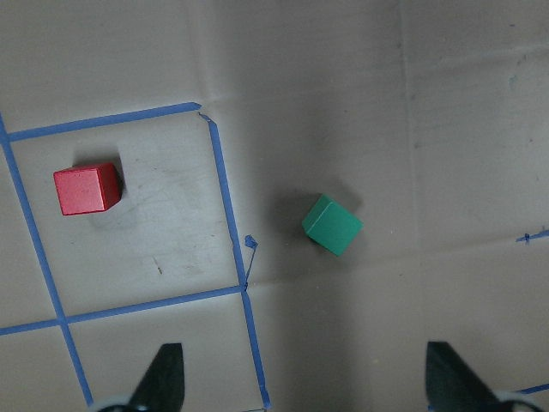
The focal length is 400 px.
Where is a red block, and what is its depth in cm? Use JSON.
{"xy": [88, 189], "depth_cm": 43.0}
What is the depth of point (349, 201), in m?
0.51
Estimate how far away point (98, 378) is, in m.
0.54
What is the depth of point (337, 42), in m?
0.46
